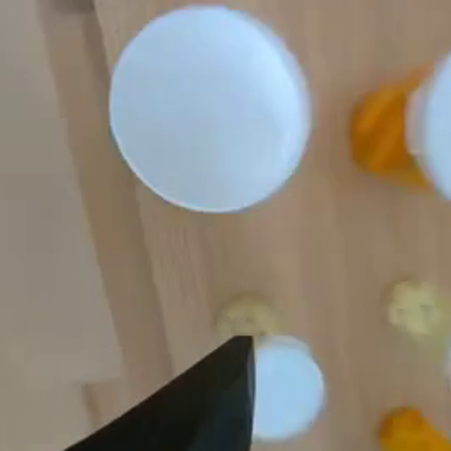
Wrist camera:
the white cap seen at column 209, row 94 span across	1.7 inches
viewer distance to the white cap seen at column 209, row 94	4.7 inches
